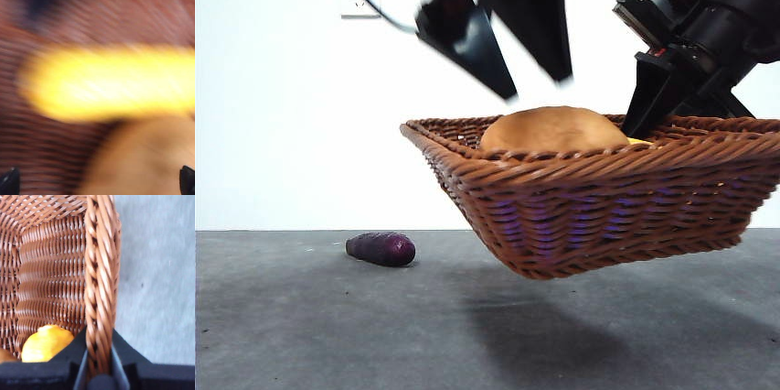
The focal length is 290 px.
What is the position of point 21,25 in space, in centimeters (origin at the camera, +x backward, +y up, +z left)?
(-20.0, 4.7, 5.0)

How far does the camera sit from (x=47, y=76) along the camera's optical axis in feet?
0.529

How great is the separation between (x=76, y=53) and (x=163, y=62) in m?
0.053

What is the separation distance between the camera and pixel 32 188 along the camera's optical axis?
19.2 cm

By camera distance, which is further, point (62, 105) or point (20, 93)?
point (20, 93)

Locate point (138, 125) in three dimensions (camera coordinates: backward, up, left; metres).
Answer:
(-0.185, -0.018, -0.026)

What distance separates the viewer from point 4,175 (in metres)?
0.117

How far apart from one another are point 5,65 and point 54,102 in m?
0.055

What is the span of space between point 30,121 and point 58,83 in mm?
48

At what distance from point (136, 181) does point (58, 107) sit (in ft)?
0.202

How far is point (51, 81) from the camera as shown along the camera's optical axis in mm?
161

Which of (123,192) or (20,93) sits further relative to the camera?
(20,93)

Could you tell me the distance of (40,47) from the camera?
202 mm

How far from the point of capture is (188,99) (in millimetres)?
181

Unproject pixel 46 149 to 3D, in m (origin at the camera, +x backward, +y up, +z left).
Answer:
(-0.196, -0.035, 0.034)

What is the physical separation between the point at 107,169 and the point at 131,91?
0.158ft

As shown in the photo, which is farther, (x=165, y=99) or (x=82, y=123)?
(x=82, y=123)

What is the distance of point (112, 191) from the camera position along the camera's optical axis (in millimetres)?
166

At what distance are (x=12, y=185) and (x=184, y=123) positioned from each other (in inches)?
4.71

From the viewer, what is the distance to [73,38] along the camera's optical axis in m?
0.204

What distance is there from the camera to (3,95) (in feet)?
0.637
